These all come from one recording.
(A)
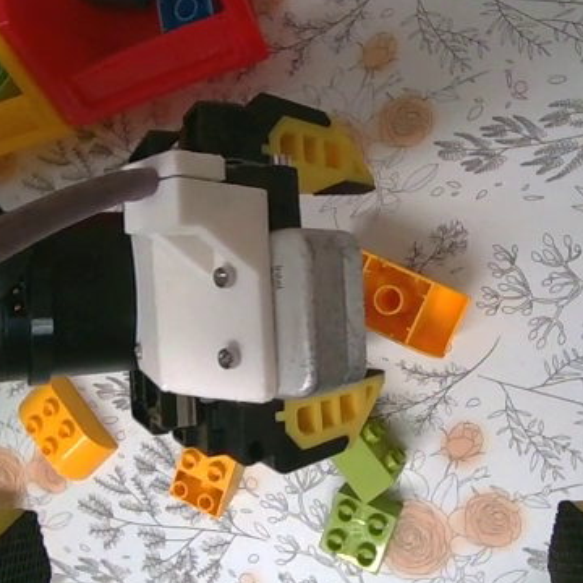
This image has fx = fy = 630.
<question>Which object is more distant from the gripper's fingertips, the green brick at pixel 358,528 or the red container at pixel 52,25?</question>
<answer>red container</answer>
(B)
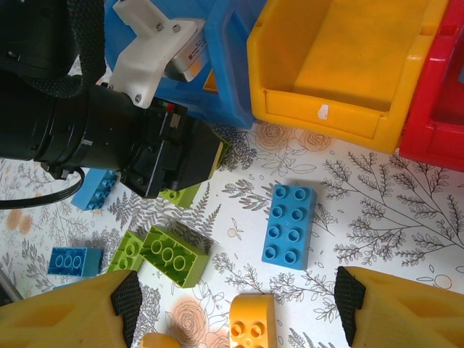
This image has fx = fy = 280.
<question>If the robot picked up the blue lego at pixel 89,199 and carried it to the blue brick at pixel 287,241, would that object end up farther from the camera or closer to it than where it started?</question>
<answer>closer</answer>
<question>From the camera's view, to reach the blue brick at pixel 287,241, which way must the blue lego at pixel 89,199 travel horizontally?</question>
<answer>right</answer>
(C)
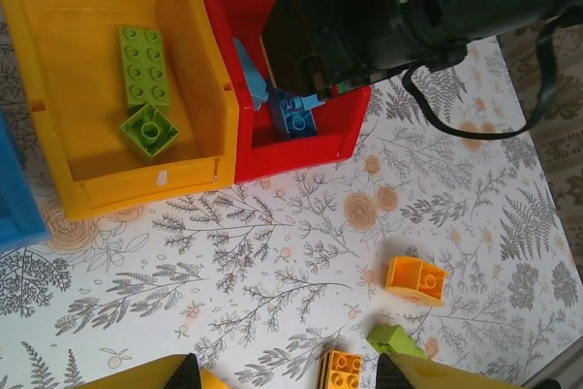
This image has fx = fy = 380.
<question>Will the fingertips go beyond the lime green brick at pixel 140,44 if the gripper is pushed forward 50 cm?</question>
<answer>yes</answer>
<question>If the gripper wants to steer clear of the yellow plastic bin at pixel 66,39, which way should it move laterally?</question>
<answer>right</answer>
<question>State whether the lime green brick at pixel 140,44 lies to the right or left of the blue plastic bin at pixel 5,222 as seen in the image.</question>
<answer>right</answer>
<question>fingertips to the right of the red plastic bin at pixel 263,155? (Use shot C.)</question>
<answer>yes</answer>
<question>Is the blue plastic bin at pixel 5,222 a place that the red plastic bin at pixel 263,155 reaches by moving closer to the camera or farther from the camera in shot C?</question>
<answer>closer</answer>
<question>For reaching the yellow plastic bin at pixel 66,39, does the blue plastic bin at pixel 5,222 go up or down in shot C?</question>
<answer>up</answer>
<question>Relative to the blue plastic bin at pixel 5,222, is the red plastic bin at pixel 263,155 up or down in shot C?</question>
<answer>up</answer>
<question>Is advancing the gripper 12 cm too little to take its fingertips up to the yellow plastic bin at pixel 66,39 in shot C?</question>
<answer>yes</answer>
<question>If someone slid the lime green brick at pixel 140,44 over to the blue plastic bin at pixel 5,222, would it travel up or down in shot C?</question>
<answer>down</answer>
